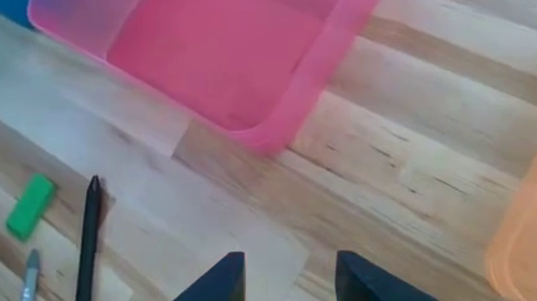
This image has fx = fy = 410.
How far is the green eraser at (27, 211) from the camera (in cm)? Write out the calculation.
True size ≈ 4.8 cm
Edge pixels: (14, 235), (48, 178)
Size in the image = √((48 − 14)² + (235 − 178)²) = 66 px
Depth = focal length × true size ÷ size in the image = 410 × 4.8 ÷ 66 = 29.8 cm
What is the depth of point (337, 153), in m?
0.26
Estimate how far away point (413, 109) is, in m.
0.26
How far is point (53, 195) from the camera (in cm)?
30.7
